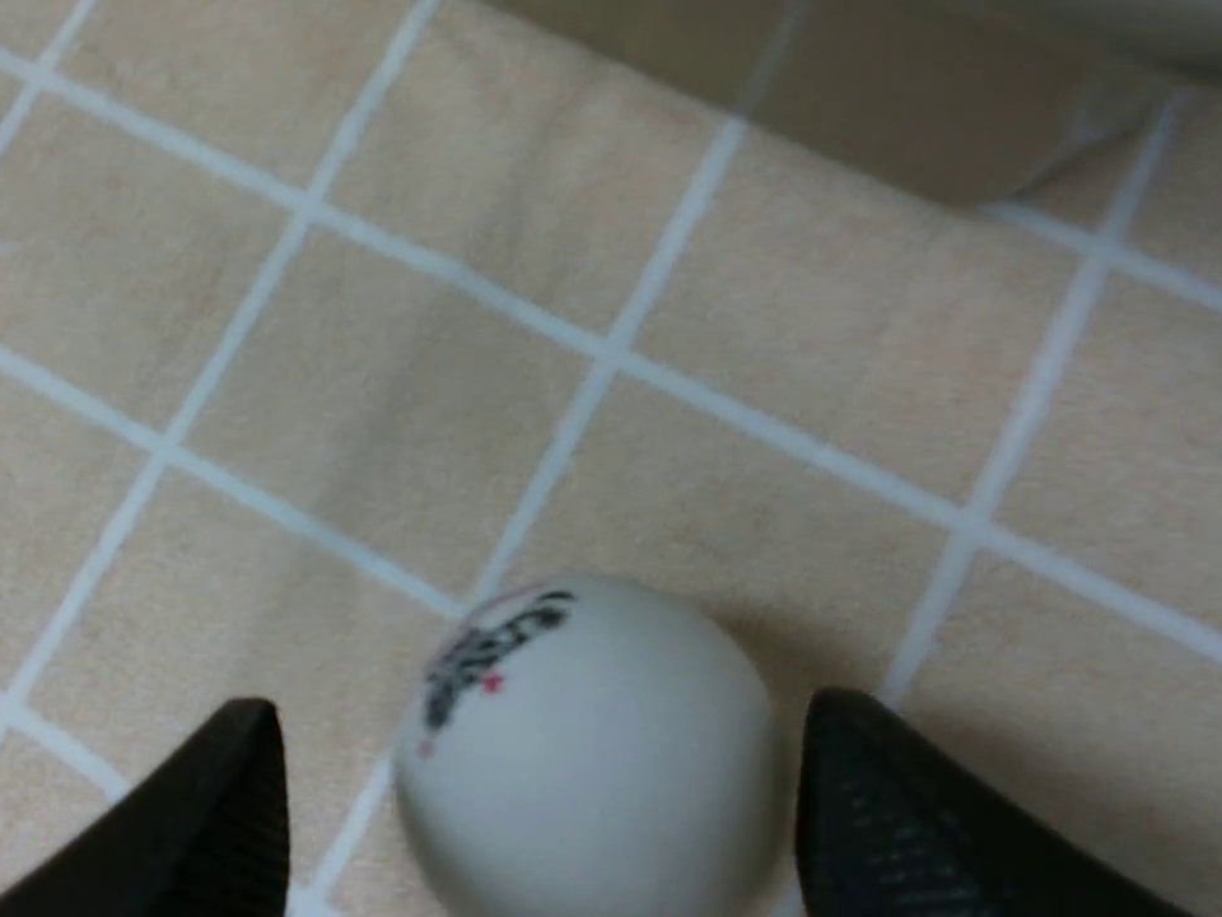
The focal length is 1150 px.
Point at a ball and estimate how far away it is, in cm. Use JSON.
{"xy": [591, 797], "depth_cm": 10.0}
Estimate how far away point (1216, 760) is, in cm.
12.8
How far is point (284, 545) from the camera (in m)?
0.149
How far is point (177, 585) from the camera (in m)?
0.149
